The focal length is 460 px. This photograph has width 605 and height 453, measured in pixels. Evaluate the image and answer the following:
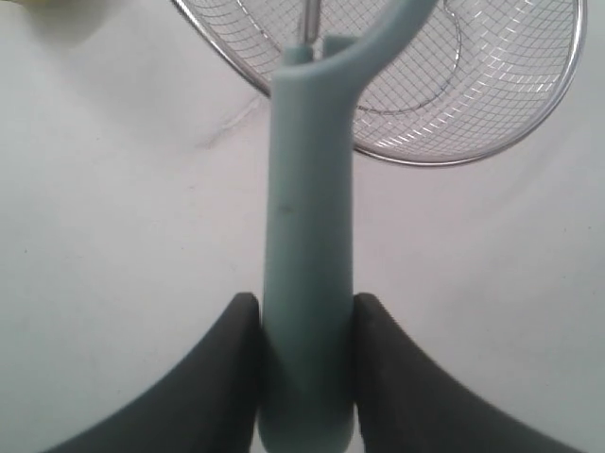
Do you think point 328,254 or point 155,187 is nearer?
point 328,254

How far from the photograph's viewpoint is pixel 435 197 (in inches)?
12.22

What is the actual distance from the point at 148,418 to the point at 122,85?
0.863 ft

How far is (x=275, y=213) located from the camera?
0.343ft

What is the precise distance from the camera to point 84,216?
281 mm

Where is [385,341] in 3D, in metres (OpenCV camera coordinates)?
(0.016, 0.026, 0.091)

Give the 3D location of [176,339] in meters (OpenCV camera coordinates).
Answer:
(-0.075, 0.080, 0.280)

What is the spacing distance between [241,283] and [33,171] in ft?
0.460

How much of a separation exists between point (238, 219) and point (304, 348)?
0.198m

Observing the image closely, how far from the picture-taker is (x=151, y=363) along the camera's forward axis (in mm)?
277

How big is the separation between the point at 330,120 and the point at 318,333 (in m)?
0.047

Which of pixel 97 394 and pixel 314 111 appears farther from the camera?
pixel 97 394

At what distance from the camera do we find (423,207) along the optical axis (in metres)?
0.309

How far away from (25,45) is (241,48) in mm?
130

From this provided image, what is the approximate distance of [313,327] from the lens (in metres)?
0.101

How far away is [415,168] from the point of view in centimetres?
31.1

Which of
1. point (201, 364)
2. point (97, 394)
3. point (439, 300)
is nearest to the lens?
point (201, 364)

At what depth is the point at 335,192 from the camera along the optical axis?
10.4 cm

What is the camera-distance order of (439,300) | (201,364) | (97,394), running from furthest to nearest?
(439,300) > (97,394) > (201,364)

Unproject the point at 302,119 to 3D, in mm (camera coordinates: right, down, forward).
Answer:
(0, -19, 102)

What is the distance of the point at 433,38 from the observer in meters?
0.318

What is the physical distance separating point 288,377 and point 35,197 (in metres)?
0.239
